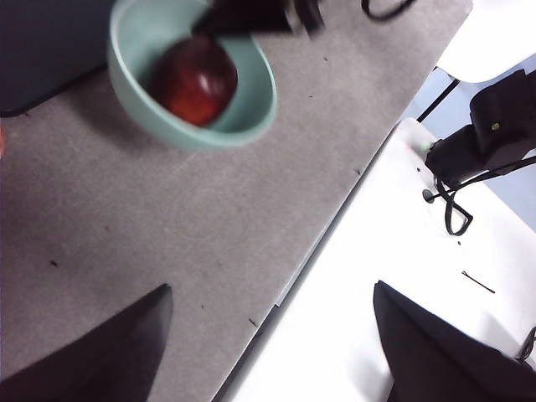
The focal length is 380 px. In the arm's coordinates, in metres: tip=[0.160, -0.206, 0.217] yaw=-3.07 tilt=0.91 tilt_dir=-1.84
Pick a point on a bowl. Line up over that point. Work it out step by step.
Bowl: at (251, 126)
Spot straight below the gripper: (169, 355)
Offset right in the picture ≈ 0.030 m
Offset up in the picture ≈ 0.163 m
Picture right, in the arm's axes = (cos(yaw), sin(yaw)) = (cos(-3.07), sin(-3.07)) = (-0.997, -0.072)
Picture up, in the arm's axes = (-sin(yaw), cos(yaw)) = (0.072, -0.997)
Move = offset right · picture right + offset up · picture up = 0.030 · (-0.997, -0.072) + 0.163 · (0.072, -0.997) = (-0.018, -0.165) m
Target = tip + move = (0.160, -0.206) + (-0.018, -0.165) = (0.142, -0.371) m
Length of the move = √((-0.018)² + (-0.165)²) = 0.166 m
Already lined up (within 0.02 m)? 0.166 ≥ 0.02, so no
